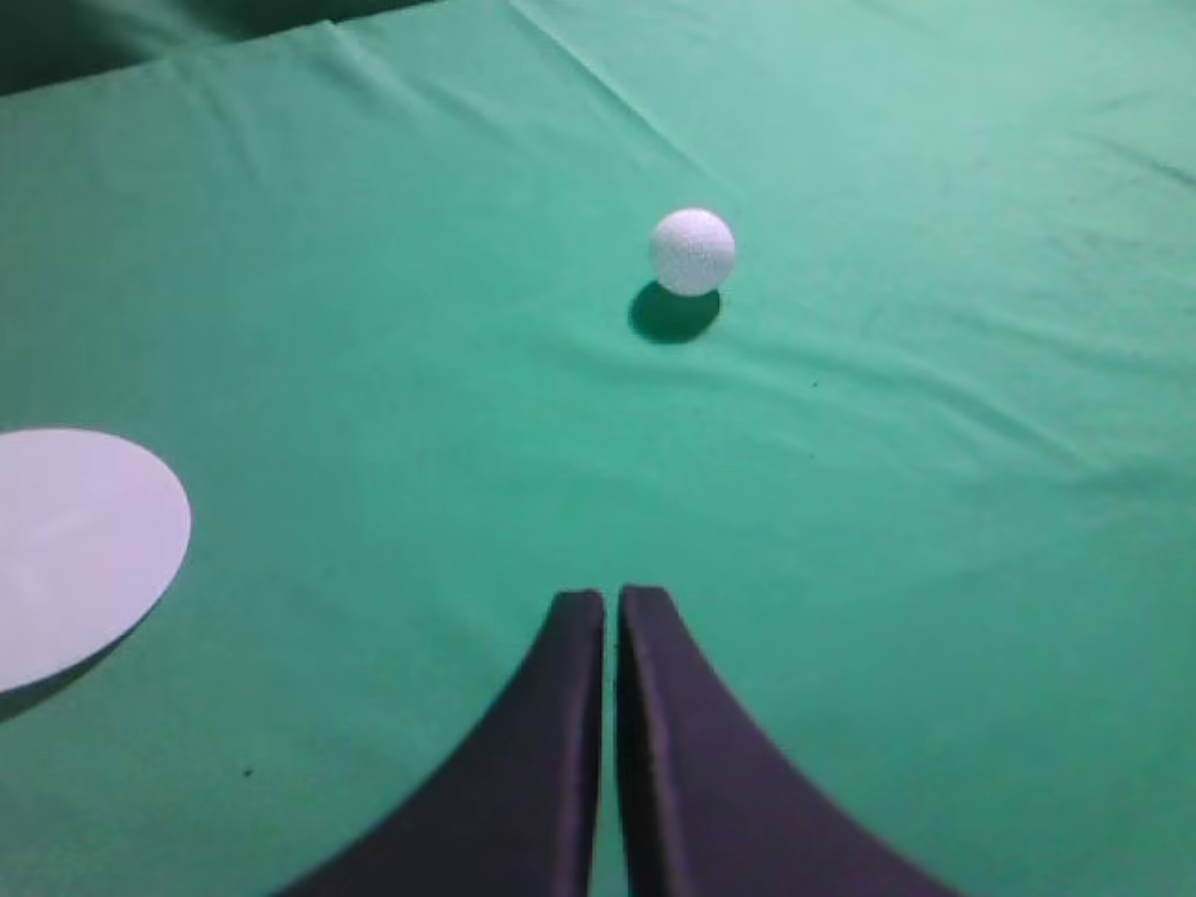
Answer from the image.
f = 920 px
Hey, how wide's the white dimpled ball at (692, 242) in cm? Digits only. 3.8
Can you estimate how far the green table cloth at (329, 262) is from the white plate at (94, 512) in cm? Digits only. 17.1
